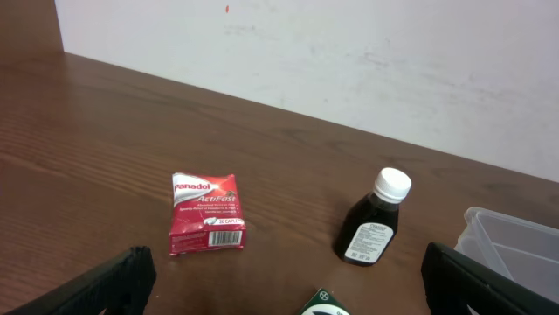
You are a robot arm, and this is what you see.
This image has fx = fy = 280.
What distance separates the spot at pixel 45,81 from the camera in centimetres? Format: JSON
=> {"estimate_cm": 50.4}
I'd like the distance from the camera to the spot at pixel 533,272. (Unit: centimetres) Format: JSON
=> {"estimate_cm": 29.7}
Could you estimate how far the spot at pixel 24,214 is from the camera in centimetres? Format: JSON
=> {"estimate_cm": 27.2}
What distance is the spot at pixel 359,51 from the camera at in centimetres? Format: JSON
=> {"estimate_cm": 53.3}
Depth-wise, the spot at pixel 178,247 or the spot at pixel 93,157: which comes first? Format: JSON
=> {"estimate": "spot at pixel 178,247"}
